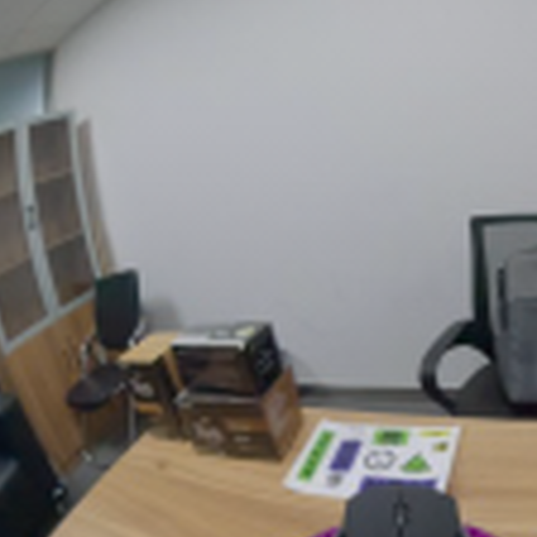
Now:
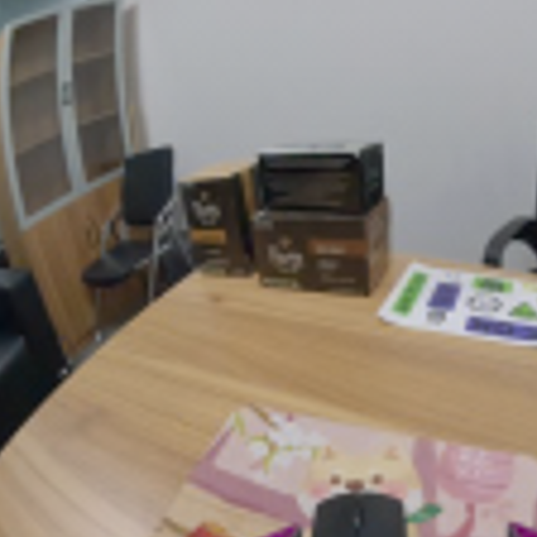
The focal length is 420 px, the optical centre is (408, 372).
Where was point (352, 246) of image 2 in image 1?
[256, 424]
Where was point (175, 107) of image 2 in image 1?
[134, 229]
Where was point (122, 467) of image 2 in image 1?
out of view
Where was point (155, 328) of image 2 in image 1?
[115, 493]
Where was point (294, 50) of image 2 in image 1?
[236, 168]
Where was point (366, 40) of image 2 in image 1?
[301, 152]
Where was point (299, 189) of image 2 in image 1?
[206, 375]
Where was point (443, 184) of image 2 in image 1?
[392, 289]
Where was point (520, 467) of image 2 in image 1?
out of view
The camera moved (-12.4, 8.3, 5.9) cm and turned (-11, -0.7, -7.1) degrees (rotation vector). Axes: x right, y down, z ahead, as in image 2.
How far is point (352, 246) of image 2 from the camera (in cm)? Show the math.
Same point in image 1: (256, 424)
Lens distortion: too large to triangulate
Depth ≈ 45.1 cm
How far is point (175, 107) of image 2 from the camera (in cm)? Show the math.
Same point in image 1: (134, 229)
Lens distortion: too large to triangulate
Depth ≈ 152.8 cm
